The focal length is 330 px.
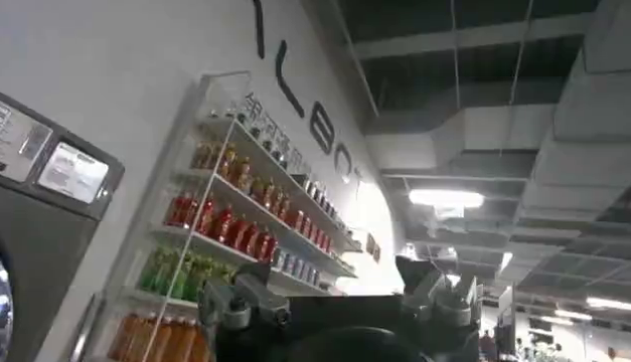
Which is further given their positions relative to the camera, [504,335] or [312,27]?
[504,335]

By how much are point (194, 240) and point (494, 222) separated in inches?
275.38

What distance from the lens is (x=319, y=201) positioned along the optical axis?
117.67 inches

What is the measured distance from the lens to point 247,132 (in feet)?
6.016

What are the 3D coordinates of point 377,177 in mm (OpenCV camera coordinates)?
(1137, -62, 6063)

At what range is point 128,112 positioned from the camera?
164.6 centimetres

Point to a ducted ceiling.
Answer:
(497, 127)

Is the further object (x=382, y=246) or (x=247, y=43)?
(x=382, y=246)

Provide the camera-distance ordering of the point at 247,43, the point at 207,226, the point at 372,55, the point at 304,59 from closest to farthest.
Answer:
1. the point at 207,226
2. the point at 247,43
3. the point at 304,59
4. the point at 372,55

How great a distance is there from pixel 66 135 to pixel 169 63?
141.9cm

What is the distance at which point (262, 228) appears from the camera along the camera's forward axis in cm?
238.1

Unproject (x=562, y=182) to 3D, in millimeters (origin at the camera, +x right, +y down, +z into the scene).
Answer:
(3652, 22, 4827)

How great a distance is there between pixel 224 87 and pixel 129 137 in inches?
29.45

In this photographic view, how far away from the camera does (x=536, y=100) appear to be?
4.248 meters

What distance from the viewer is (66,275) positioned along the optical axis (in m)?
0.645

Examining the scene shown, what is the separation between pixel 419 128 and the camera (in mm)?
4797

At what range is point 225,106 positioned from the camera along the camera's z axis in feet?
7.157

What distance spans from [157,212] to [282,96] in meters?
1.632
